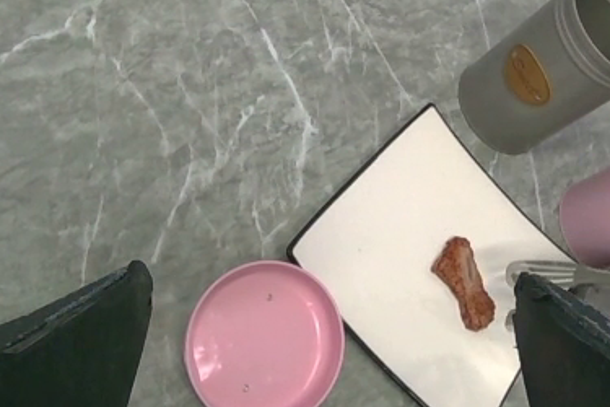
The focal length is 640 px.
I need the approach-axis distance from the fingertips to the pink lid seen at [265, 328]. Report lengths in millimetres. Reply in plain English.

The pink lid seen at [265, 328] lies ahead of the gripper tips, along the gripper axis, by 140 mm.

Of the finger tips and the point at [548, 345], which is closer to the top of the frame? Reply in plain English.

The finger tips are closer to the top edge than the point at [548, 345].

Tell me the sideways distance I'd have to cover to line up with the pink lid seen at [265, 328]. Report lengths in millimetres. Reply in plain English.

Measured sideways from the fingers, the position of the pink lid seen at [265, 328] is 59 mm to the left.

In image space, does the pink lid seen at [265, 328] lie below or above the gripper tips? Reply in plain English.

The pink lid seen at [265, 328] appears below the gripper tips in the photo.

